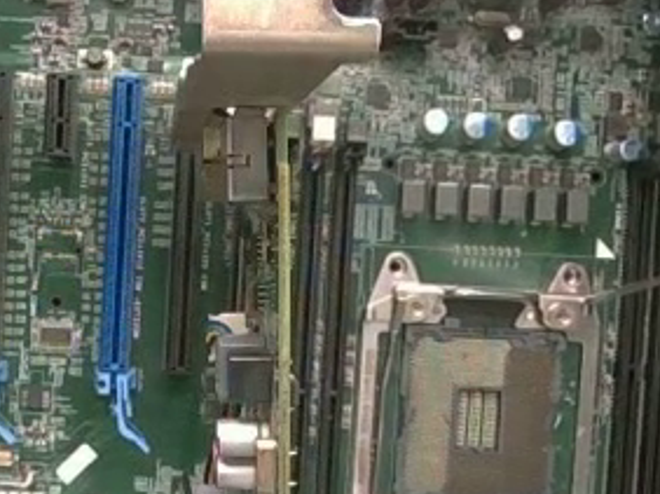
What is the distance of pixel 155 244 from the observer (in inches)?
11.19

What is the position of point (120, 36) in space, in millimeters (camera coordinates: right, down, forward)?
(-66, -66, 287)

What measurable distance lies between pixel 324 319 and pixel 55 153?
3.85 inches

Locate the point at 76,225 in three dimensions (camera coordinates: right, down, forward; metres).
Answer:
(-0.079, -0.007, 0.282)

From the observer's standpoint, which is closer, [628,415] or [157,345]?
[157,345]

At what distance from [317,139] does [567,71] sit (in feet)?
0.292

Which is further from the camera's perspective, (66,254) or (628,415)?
(628,415)

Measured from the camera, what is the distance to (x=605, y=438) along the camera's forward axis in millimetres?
311

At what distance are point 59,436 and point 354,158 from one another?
0.412 ft

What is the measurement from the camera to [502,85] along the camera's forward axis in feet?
1.011

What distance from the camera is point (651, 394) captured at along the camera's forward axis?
0.309 meters

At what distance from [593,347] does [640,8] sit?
0.110 m

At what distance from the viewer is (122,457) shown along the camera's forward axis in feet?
0.923

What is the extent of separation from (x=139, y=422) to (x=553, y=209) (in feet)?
0.479

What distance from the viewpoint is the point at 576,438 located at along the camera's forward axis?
1.010 feet

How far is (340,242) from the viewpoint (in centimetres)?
29.4

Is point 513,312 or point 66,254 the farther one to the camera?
point 513,312

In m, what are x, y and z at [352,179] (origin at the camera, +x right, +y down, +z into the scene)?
(0.006, -0.021, 0.293)

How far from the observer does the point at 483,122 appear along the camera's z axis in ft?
0.981

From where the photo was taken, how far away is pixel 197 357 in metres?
0.284

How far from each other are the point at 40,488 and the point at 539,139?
193 millimetres
